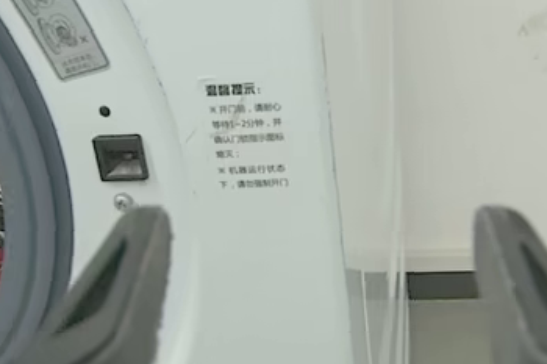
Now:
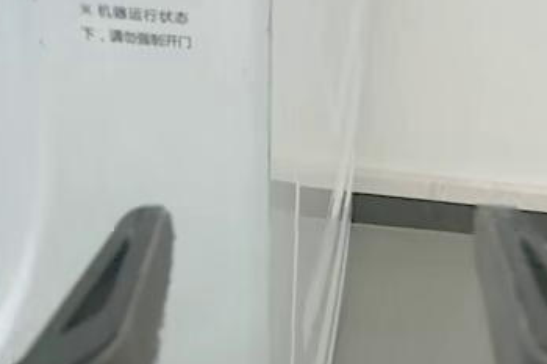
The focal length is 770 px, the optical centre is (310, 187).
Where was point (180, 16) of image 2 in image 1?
[279, 167]
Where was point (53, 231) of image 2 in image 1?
[204, 316]
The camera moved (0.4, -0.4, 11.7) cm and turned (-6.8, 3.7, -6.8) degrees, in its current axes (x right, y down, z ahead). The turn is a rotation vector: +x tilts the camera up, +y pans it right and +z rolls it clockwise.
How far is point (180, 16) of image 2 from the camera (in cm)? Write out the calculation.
In image 1: (279, 167)
Lens distortion: small
With the camera's turn undone = (279, 167) rotated by (6.8, -3.7, 6.8) degrees = (237, 68)
Parallax in x = 237 - 180 = 57 px
Pixels from centre = 237 - 310 = -73 px
Depth = (focal length · move right - pixels from centre · move ahead) / parallax = (770 · 0.4 - (-73) · 11.7) / 57 = (308 - (-854.1)) / 57 = 1162.1 / 57 = 20.4 cm
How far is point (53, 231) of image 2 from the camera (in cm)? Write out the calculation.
In image 1: (204, 316)
Lens distortion: small
With the camera's turn undone = (204, 316) rotated by (6.8, -3.7, 6.8) degrees = (145, 208)
Parallax in x = 145 - 53 = 92 px
Pixels from centre = 145 - 310 = -165 px
Depth = (focal length · move right - pixels from centre · move ahead) / parallax = (770 · 0.4 - (-165) · 11.7) / 92 = (308 - (-1930.5)) / 92 = 2238.5 / 92 = 24.3 cm
